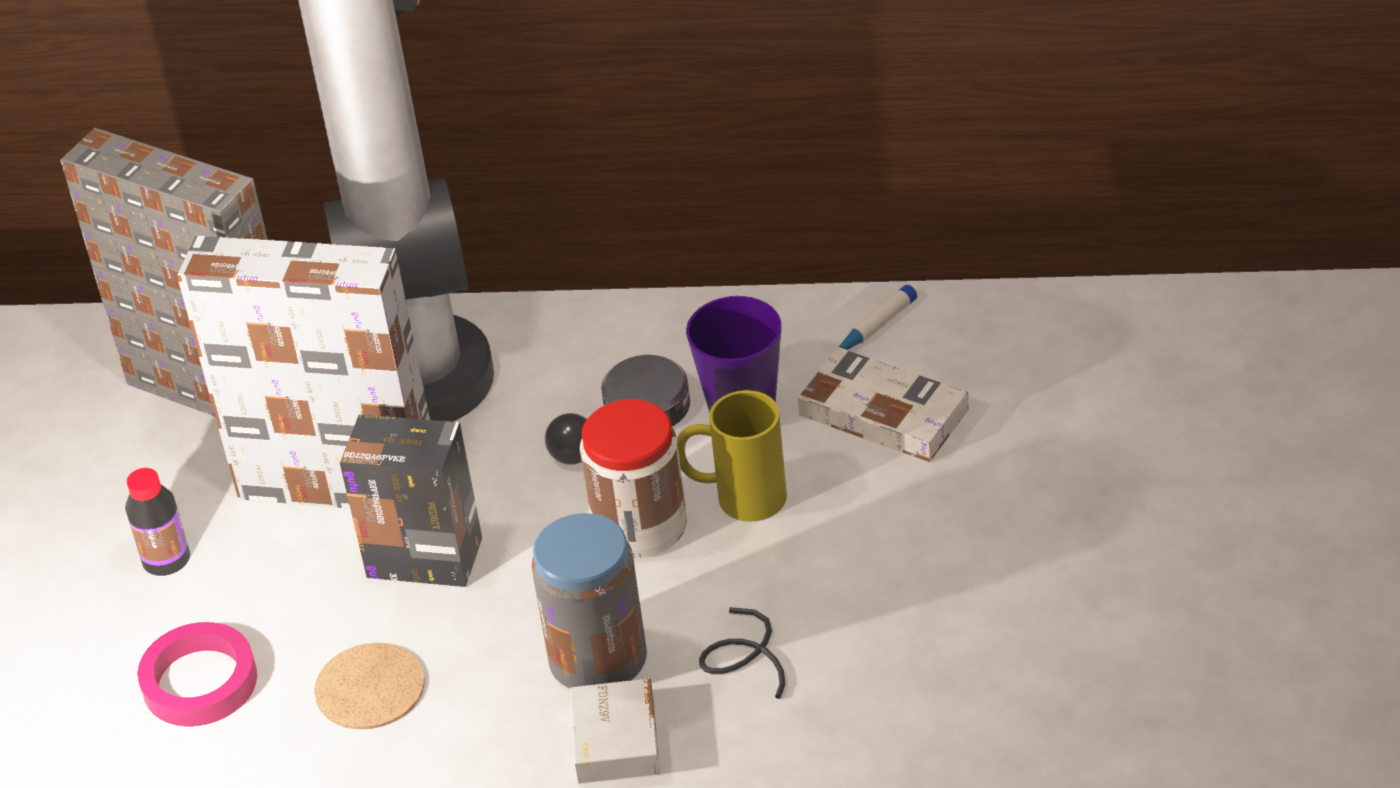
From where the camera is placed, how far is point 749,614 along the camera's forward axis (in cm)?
280.6

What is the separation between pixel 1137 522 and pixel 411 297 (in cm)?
71.8

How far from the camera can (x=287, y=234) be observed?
3464mm

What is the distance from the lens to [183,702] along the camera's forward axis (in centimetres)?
275.9

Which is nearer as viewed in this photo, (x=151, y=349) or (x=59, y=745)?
(x=59, y=745)

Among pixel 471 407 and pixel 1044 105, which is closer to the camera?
pixel 471 407

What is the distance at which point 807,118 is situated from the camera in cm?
330.8

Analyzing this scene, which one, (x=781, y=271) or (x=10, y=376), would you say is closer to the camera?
(x=10, y=376)

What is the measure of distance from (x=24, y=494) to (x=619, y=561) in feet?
2.238

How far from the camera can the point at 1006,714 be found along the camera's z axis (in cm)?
269.9

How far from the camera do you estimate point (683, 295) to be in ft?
10.278

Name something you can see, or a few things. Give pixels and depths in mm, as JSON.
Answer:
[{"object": "marker", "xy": [880, 317], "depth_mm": 3059}]

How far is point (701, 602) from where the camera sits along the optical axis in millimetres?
2826

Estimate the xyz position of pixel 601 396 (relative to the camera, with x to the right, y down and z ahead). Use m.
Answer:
(-0.097, 0.002, 3.035)

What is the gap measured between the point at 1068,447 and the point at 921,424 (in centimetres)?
14.2

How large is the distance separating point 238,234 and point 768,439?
530 millimetres

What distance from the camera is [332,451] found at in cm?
289.8

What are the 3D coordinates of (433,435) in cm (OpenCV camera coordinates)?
(-24.2, 3.8, 279.1)
